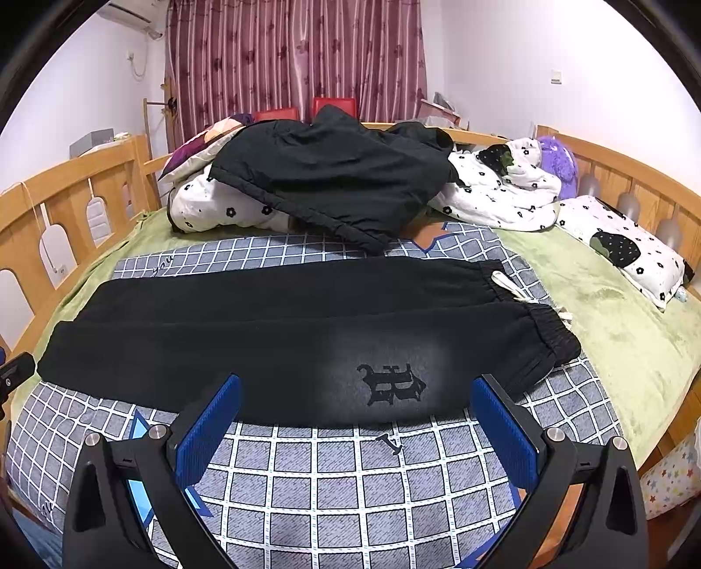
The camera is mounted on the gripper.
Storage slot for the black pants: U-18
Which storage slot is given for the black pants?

The black pants go in storage slot U-18.

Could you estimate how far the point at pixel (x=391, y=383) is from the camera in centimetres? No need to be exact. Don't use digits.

Twenty-eight centimetres

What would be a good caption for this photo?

A gripper reaches toward black pants laid out on a bed.

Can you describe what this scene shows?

A pair of black pants lies on a wooden-framed bed covered with a grey checked sheet and a pale green blanket. Behind the pants are a bunched-up black garment and some white bedding with dark patterns, with patterned curtains at the back of the room. Two gripper fingers with blue pads reach in from the bottom of the view.

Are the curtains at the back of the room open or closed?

Closed

